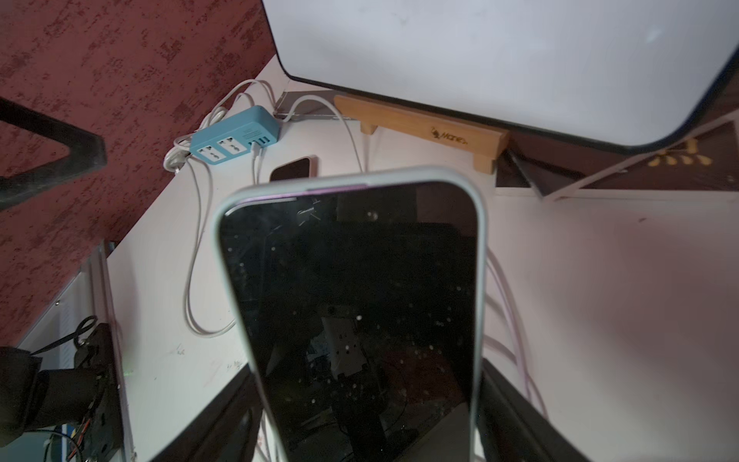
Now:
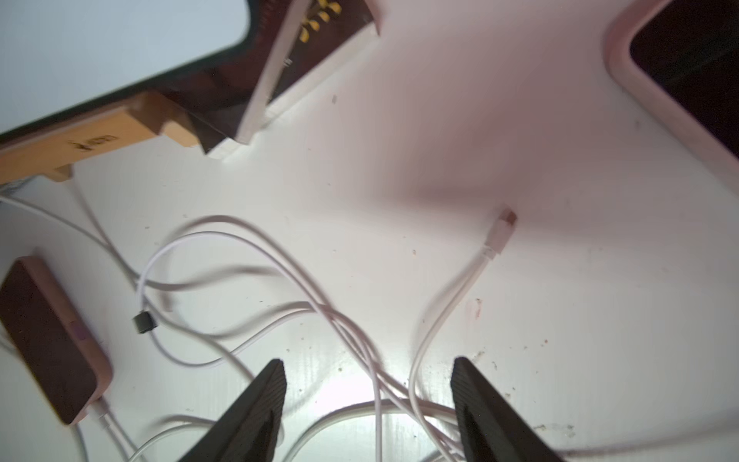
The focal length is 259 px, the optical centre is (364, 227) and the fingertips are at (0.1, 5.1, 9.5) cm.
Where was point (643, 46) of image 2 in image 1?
out of view
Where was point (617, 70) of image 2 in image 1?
out of view
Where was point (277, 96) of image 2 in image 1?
[596, 188]
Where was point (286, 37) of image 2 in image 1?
[639, 157]
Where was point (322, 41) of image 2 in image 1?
[672, 174]
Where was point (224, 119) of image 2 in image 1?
[544, 178]
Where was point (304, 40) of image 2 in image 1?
[651, 165]
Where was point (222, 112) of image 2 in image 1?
[546, 173]
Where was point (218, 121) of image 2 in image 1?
[536, 175]
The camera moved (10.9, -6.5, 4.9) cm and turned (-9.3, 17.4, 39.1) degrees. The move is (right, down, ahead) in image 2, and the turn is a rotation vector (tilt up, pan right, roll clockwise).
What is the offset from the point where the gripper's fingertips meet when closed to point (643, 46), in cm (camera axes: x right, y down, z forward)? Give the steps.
In image 1: out of view, so can't triangulate
Depth ~ 13.4 cm
Right of the camera ~ 14.5 cm
Down from the camera ~ -8.7 cm
From the fingertips = (right, down, depth) - fingertips = (14.5, -8.7, 13.4) - (0.1, 5.1, 9.5) = (14.4, -13.8, 3.9) cm
Would the fingertips close on that exact spot? no
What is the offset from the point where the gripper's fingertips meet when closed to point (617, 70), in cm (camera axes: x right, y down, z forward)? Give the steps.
In image 1: out of view, so can't triangulate
Depth ~ 14.0 cm
Right of the camera ~ 13.7 cm
Down from the camera ~ -7.9 cm
From the fingertips = (right, down, depth) - fingertips = (13.7, -7.9, 14.0) - (0.1, 5.1, 9.5) = (13.6, -13.0, 4.5) cm
Would the fingertips close on that exact spot? no
